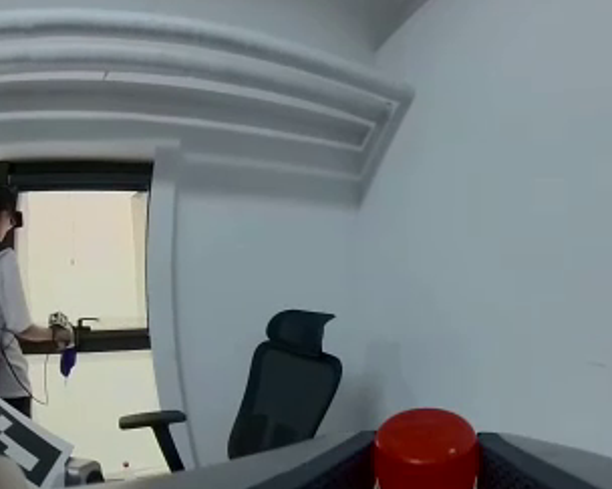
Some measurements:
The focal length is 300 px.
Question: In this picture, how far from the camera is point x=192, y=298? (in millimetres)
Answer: 1484 millimetres.

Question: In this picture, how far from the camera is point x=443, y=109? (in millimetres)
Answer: 1043 millimetres.

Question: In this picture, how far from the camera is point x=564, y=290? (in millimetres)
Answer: 544 millimetres.

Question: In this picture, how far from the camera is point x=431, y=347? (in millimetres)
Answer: 1040 millimetres.

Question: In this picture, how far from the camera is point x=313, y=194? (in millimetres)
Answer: 1658 millimetres.

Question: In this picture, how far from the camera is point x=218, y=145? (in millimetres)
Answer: 1554 millimetres.

